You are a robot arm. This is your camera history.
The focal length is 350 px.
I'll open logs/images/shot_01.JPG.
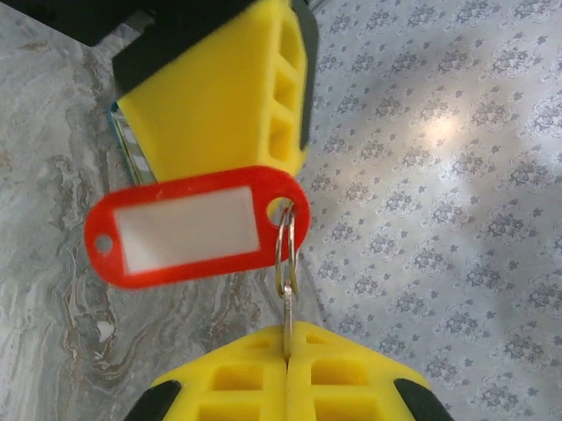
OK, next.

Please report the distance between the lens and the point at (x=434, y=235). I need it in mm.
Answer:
604
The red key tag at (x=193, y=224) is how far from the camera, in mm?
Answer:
77
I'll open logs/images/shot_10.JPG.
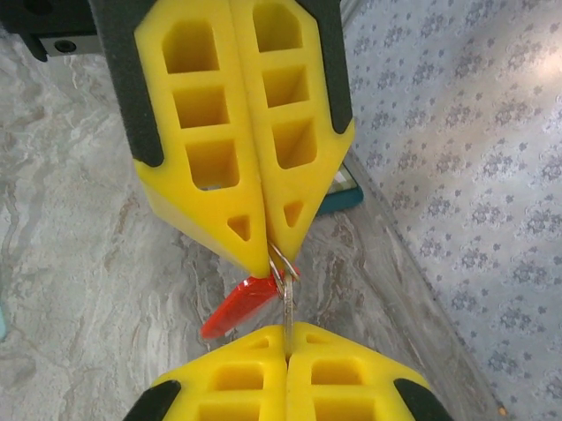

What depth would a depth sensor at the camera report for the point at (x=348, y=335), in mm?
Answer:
524
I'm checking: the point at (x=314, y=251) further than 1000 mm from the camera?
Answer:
no
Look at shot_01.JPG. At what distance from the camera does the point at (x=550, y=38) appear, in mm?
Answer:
525
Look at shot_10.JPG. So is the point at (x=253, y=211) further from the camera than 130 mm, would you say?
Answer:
no
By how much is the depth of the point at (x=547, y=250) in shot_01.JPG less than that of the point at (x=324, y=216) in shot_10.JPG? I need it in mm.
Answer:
144
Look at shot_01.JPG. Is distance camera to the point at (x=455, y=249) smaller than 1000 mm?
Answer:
yes
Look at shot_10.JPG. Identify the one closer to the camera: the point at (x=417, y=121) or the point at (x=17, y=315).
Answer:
point at (x=17, y=315)
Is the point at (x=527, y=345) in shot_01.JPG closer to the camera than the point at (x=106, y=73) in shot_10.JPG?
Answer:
yes
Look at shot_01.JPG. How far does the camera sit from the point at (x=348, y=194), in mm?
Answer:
708
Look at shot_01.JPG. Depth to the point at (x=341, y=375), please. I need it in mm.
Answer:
72
